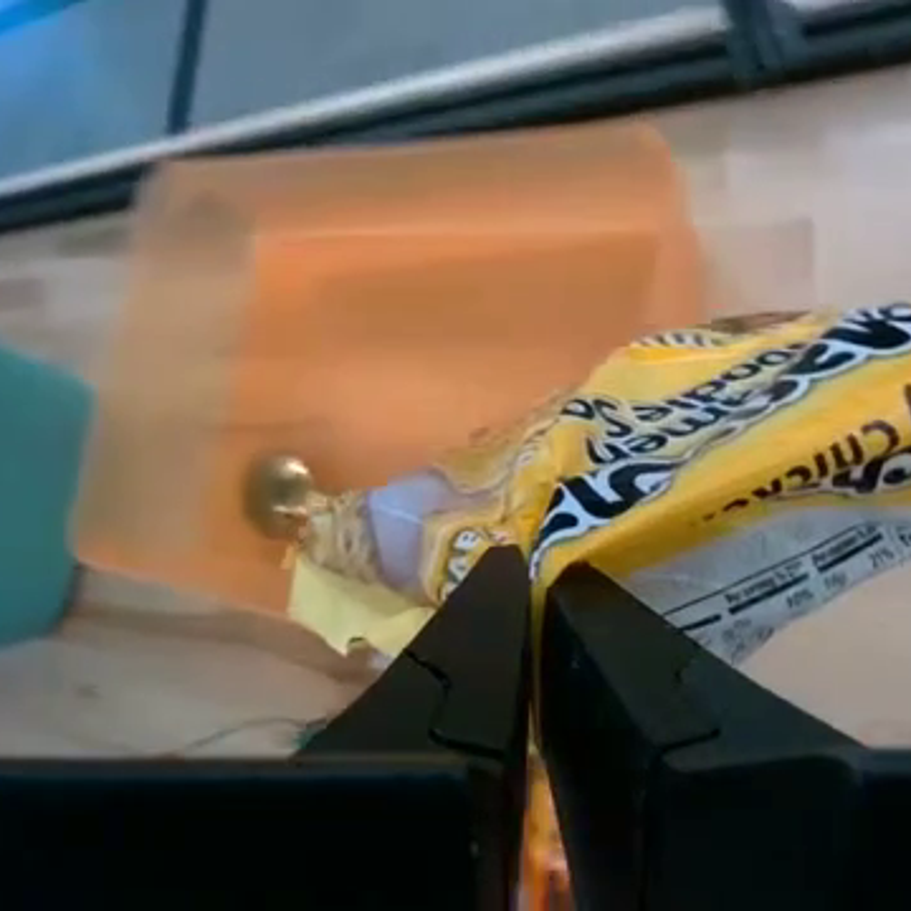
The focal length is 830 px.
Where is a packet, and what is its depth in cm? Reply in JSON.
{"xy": [775, 454], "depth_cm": 10.3}
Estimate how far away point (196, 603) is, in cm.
42.0
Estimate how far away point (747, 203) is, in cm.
31.4
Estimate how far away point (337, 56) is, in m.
1.574
